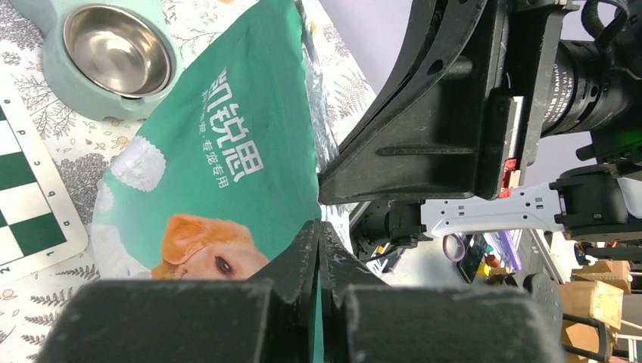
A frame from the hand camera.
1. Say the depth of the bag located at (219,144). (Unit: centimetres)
About 17.2 cm.
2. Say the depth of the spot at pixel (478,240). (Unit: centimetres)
About 94.3 cm.
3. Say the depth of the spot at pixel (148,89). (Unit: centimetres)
About 43.1 cm.
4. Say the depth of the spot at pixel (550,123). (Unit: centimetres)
About 17.5 cm.
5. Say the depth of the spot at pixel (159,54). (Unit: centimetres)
About 44.4 cm.
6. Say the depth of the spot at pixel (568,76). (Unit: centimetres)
About 16.6 cm.
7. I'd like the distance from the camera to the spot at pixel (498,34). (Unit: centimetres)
About 14.2 cm.
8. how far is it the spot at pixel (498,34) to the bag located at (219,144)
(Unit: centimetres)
About 14.2 cm.
